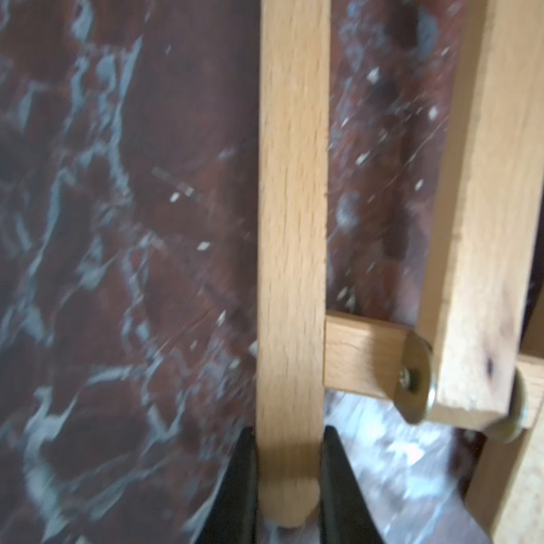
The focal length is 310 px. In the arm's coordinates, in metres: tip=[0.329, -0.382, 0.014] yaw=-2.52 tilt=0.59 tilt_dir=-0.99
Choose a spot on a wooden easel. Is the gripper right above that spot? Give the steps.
Wooden easel: pixel (458, 372)
Where the gripper would land: (288, 443)
Offset right in the image ~ 0.039 m
Offset up in the image ~ 0.025 m
Image right, in the arm's axes = (cos(yaw), sin(yaw)) = (cos(-2.52), sin(-2.52)) = (-0.813, -0.582)
Image up, in the arm's axes = (-sin(yaw), cos(yaw)) = (0.582, -0.813)
Move = offset right * image right + offset up * image up = 0.039 * (-0.813, -0.582) + 0.025 * (0.582, -0.813) = (-0.017, -0.043) m
Goal = tip + move = (0.329, -0.382) + (-0.017, -0.043) = (0.312, -0.425) m
Length of the move = sqrt((-0.017)**2 + (-0.043)**2) = 0.046 m
Lined up (within 0.02 m)? 0.046 >= 0.02, so no
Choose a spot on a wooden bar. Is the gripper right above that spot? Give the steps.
Wooden bar: pixel (294, 38)
Where the gripper would land: (288, 443)
Offset right in the image ~ 0.002 m
Offset up in the image ~ 0.108 m
Image right, in the arm's axes = (cos(yaw), sin(yaw)) = (cos(-2.52), sin(-2.52)) = (-0.813, -0.582)
Image up, in the arm's axes = (-sin(yaw), cos(yaw)) = (0.582, -0.813)
Move = offset right * image right + offset up * image up = 0.002 * (-0.813, -0.582) + 0.108 * (0.582, -0.813) = (0.061, -0.089) m
Goal = tip + move = (0.329, -0.382) + (0.061, -0.089) = (0.390, -0.471) m
Length of the move = sqrt(0.061**2 + (-0.089)**2) = 0.108 m
Lined up (within 0.02 m)? 0.108 >= 0.02, so no
